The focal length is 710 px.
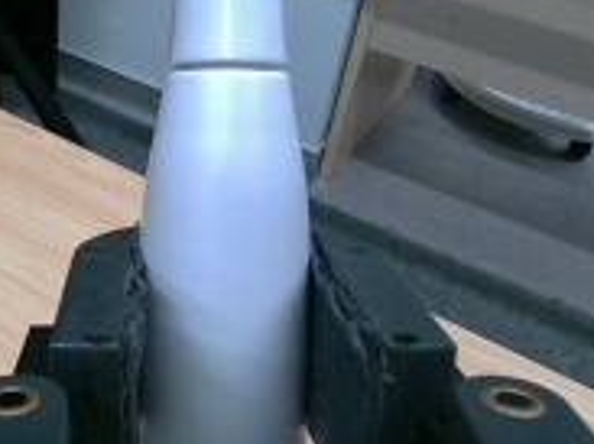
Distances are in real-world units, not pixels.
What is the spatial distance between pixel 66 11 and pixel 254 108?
1689 mm

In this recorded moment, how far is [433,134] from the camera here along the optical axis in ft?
5.945

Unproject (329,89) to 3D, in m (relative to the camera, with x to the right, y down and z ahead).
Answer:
(0.059, -0.266, 1.462)

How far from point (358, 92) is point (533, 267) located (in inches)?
19.21

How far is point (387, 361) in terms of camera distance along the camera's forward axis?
0.252ft

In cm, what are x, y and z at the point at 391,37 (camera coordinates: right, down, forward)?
(16.6, -34.0, 136.4)

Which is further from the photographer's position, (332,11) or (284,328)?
(332,11)

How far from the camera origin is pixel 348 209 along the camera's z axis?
1521 mm

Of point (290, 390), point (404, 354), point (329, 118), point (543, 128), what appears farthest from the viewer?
point (543, 128)

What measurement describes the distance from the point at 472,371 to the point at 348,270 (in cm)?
34.3

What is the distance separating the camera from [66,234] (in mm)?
436

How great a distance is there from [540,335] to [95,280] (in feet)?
4.506

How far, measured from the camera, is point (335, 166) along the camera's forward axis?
159.7 centimetres

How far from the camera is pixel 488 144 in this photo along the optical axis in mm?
1822

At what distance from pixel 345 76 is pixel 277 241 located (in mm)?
1376

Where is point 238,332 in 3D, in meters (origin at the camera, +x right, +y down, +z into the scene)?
(-0.008, 0.014, 0.092)

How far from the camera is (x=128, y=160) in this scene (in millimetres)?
1538

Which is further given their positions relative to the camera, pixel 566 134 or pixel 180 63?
pixel 566 134

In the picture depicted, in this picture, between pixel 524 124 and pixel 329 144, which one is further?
pixel 524 124

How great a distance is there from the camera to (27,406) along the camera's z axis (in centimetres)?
6.6

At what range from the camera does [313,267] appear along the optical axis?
0.099 m

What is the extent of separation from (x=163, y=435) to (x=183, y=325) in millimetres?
16

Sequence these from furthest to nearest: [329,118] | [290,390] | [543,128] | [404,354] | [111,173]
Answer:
[543,128] → [329,118] → [111,173] → [290,390] → [404,354]
